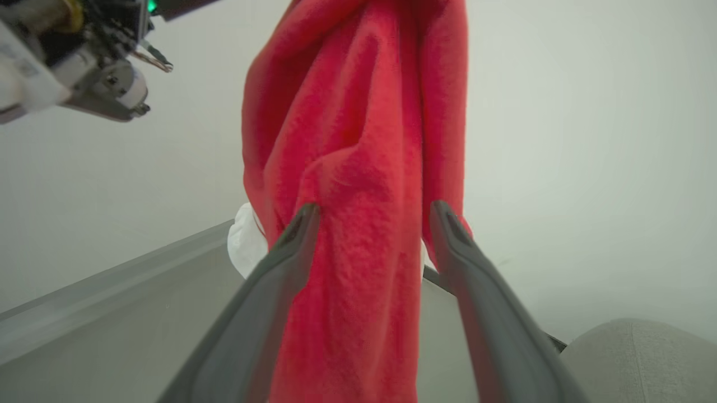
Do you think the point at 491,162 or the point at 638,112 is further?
the point at 491,162

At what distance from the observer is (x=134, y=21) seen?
138mm

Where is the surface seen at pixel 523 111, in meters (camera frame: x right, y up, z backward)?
(0.380, 0.262, -0.636)

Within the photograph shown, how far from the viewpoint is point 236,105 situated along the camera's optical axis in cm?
73.9

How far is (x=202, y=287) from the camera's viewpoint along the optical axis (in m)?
0.77

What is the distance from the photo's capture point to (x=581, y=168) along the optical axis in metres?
0.60

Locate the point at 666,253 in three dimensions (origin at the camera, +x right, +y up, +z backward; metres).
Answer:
(0.644, -0.065, -0.551)

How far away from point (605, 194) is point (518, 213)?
17.9 cm

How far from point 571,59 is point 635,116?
0.558 ft

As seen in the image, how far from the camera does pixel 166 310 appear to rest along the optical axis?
0.68 m

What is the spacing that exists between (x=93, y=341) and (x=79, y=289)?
0.481 feet

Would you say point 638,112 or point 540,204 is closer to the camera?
point 638,112

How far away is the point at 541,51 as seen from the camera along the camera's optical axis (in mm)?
582

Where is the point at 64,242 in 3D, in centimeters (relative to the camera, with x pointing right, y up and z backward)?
(-64.6, -4.3, -57.2)

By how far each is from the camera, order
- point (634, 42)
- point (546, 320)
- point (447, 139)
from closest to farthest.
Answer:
point (447, 139) < point (634, 42) < point (546, 320)

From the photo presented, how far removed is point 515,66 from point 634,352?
23.84 inches

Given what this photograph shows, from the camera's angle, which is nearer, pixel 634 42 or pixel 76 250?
pixel 634 42

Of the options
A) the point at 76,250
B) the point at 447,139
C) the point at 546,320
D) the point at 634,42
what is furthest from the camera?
the point at 546,320

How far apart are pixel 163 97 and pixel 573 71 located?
89.3 cm

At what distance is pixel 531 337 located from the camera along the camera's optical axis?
61 millimetres

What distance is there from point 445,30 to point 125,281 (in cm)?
92.4

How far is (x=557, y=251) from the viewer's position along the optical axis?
68.0 cm

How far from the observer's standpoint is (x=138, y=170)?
629 millimetres
